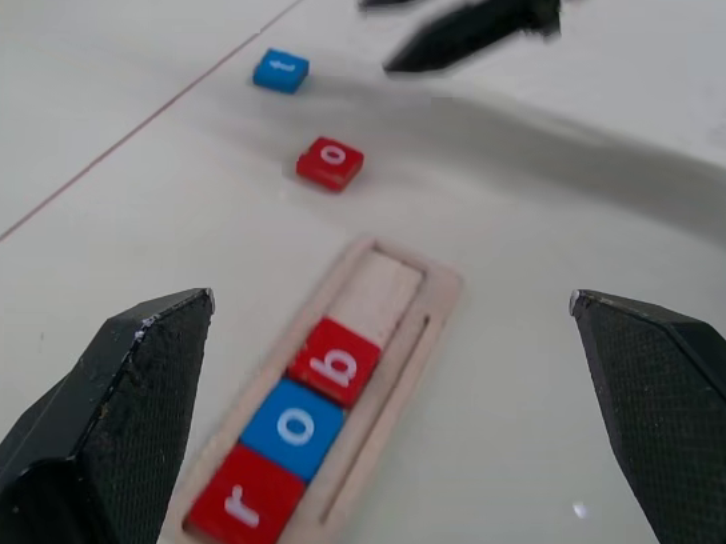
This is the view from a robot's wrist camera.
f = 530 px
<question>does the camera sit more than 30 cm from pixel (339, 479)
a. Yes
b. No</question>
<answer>b. No</answer>
